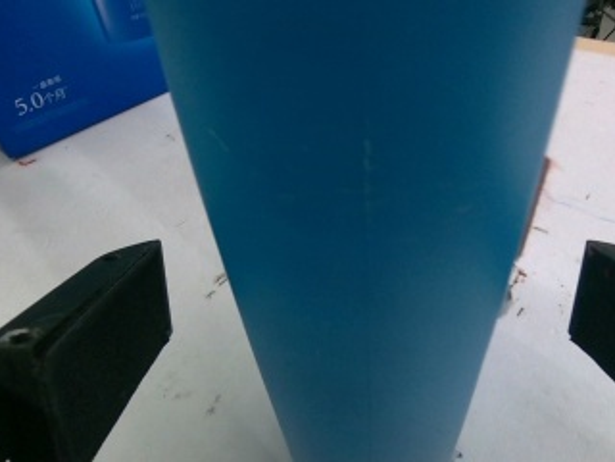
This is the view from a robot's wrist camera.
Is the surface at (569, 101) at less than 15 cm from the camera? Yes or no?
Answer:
no
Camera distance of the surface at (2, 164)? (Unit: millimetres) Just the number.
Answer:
289
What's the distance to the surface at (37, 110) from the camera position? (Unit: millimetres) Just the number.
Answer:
283
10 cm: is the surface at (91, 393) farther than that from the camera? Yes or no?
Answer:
no
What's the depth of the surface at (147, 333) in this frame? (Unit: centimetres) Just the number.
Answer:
8.4
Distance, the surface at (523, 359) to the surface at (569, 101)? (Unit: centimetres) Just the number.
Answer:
20.9
